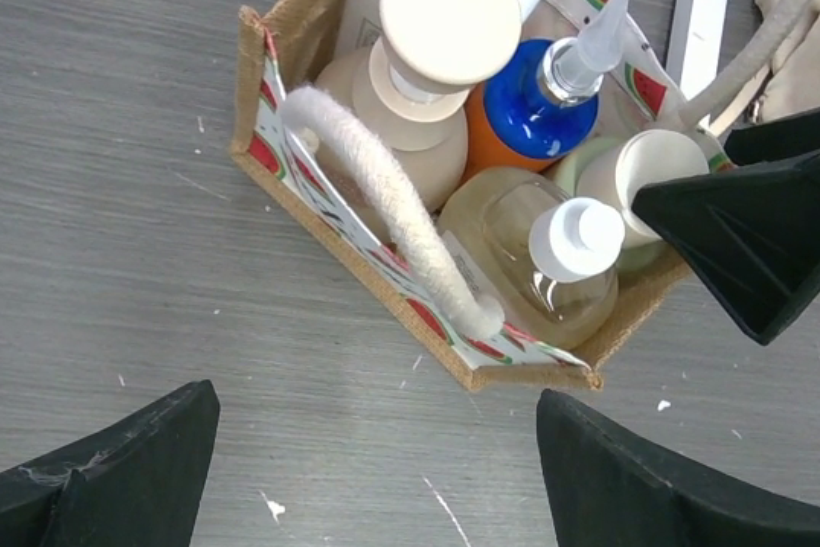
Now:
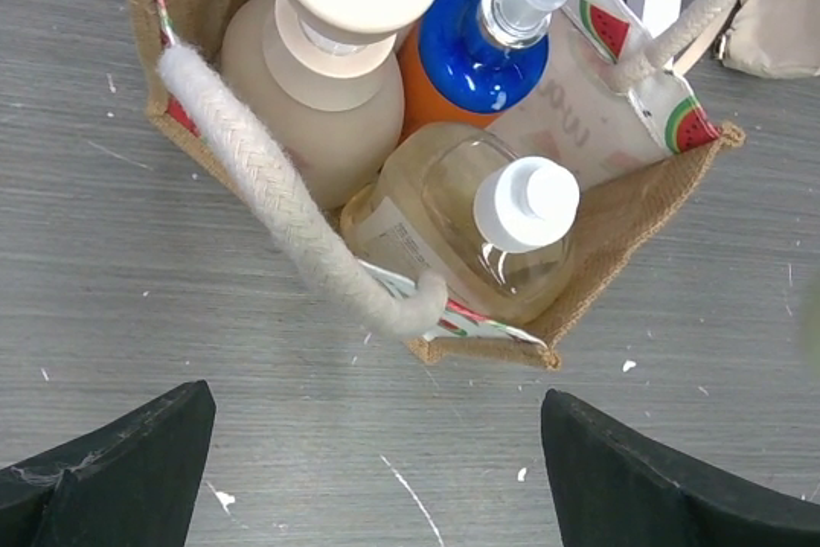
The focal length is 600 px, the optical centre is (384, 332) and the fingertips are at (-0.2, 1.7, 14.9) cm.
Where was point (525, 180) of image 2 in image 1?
[577, 216]
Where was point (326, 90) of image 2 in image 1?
[404, 132]
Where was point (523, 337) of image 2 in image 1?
[568, 359]
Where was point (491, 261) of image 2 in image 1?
[541, 289]
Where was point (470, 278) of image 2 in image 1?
[521, 304]
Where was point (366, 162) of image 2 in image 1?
[430, 199]
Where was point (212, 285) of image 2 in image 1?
[277, 307]
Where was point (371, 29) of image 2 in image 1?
[455, 81]
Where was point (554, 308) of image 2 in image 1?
[597, 336]
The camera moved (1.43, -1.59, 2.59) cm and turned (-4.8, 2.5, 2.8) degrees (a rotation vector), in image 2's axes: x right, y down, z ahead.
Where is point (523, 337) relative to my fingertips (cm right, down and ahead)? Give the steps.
Match in image 1: (568, 359)
Lens distortion: small
Corrected for the turn = (568, 359) rotated by (4.8, -2.5, -2.8) degrees = (540, 300)
Disparity in y = 300 - 337 = -37 px
Pixels from centre = 300 - 332 = -32 px
Depth = (focal length * move down - pixels from centre * move ahead) / disparity = (600 * (-1.59) - (-32) * 2.59) / (-37) = (-954 - (-82.88)) / (-37) = -871.12 / (-37) = 23.5 cm
Right of the camera = (x - centre x) * depth / focal length = (523 - 384) * 23.5 / 600 = 5.4 cm
Down from the camera = (y - centre y) * depth / focal length = (337 - 332) * 23.5 / 600 = 0.2 cm
From the fingertips = (right, down, depth) - fingertips = (5.4, 0.2, 23.5) - (-0.2, 1.7, 14.9) = (5.6, -1.5, 8.6) cm
Is that point where the fingertips would close? no
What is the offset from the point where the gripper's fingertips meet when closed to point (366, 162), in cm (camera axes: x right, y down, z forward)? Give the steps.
Match in image 1: (430, 199)
Lens distortion: small
Corrected for the turn = (430, 199) rotated by (4.8, -2.5, -2.8) degrees = (397, 144)
Disparity in x = 397 - 366 = 31 px
Pixels from centre = 397 - 384 = 13 px
Depth = (focal length * move right - pixels from centre * move ahead) / disparity = (600 * 1.43 - 13 * 2.59) / 31 = (858 - 33.67) / 31 = 824.33 / 31 = 26.6 cm
Right of the camera = (x - centre x) * depth / focal length = (366 - 384) * 26.6 / 600 = -0.8 cm
Down from the camera = (y - centre y) * depth / focal length = (162 - 332) * 26.6 / 600 = -7.5 cm
From the fingertips = (right, down, depth) - fingertips = (-0.8, -7.5, 26.6) - (-0.2, 1.7, 14.9) = (-0.6, -9.2, 11.7) cm
Is that point where the fingertips would close? no
